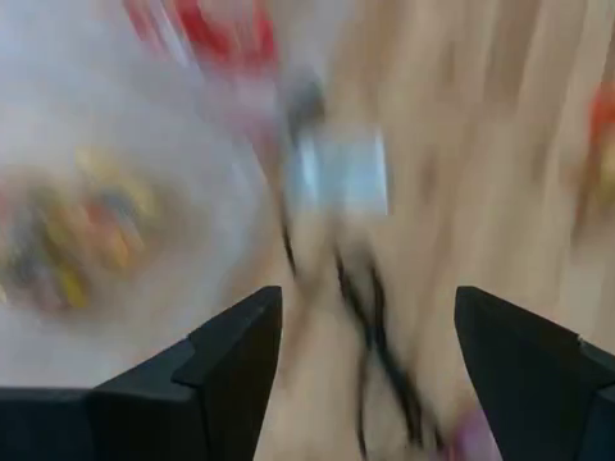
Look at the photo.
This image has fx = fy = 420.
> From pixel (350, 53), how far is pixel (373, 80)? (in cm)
3.6 cm
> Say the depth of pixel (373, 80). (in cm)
40.8 cm
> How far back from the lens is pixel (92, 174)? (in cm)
36.7 cm
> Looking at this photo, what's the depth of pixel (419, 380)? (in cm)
36.1 cm
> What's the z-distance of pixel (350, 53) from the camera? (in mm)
411 mm
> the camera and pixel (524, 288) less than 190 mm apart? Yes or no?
no
